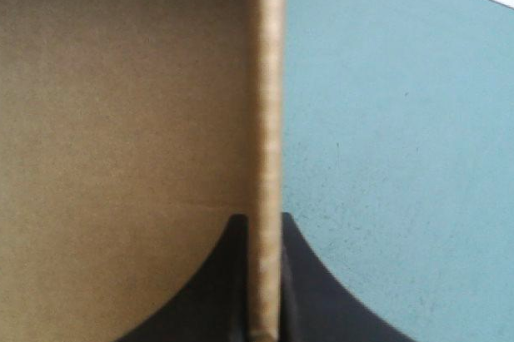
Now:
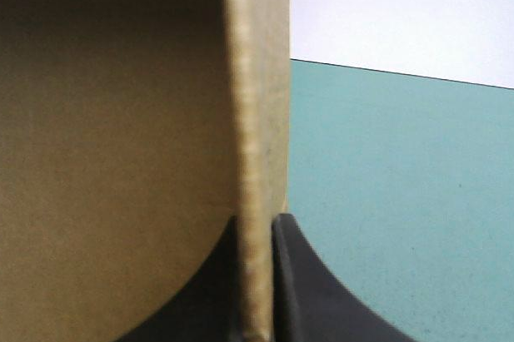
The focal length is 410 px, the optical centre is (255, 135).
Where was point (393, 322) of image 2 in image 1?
[281, 197]
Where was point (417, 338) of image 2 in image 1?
[298, 214]
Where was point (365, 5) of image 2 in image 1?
out of view
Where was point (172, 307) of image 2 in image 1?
on the gripper
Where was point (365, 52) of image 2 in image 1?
out of view
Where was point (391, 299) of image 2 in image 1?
[285, 178]
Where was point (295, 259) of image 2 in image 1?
on the gripper
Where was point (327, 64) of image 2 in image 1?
out of view
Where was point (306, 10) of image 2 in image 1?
out of view
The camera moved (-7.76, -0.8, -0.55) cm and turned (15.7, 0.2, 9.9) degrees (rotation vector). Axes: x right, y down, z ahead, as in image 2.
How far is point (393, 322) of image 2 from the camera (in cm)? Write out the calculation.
Same point in image 1: (281, 197)
Lens distortion: small
With the camera's turn undone = (281, 197) rotated by (-15.7, -0.2, -9.9) degrees = (303, 313)
Disparity in x = 303 − 393 = -90 px
Pixels from centre = 303 − 255 = 48 px
Depth = (focal length × move right − pixels from centre × move ahead) / disparity = (410 × (-7.76) − 48 × (-0.55)) / (-90) = (-3181.6 − (-26.4)) / (-90) = -3155.2 / (-90) = 35.1 cm
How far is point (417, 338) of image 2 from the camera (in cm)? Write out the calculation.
Same point in image 1: (298, 214)
Lens distortion: small
With the camera's turn undone = (298, 214) rotated by (-15.7, -0.2, -9.9) degrees = (325, 330)
Disparity in x = 325 − 417 = -92 px
Pixels from centre = 325 − 255 = 70 px
Depth = (focal length × move right − pixels from centre × move ahead) / disparity = (410 × (-7.76) − 70 × (-0.55)) / (-92) = (-3181.6 − (-38.5)) / (-92) = -3143.1 / (-92) = 34.2 cm
